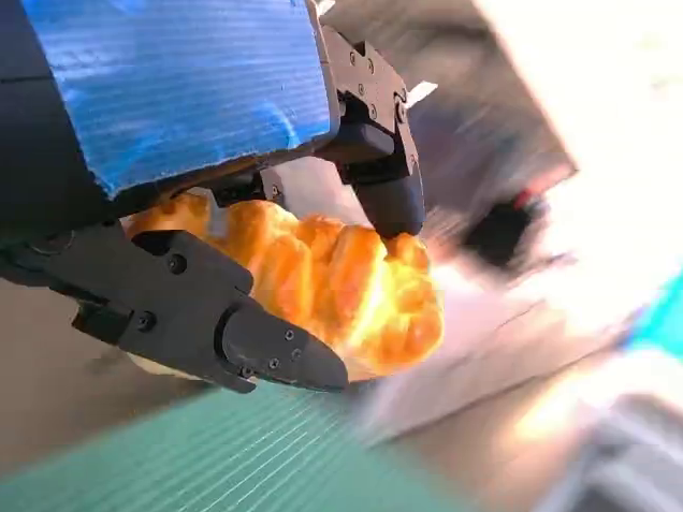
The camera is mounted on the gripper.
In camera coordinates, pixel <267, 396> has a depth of 0.380 m.
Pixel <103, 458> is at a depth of 0.255 m.
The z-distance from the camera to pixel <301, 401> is 0.393 m.
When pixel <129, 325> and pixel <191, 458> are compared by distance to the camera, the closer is pixel <129, 325>.
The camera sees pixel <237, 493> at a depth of 0.274 m.
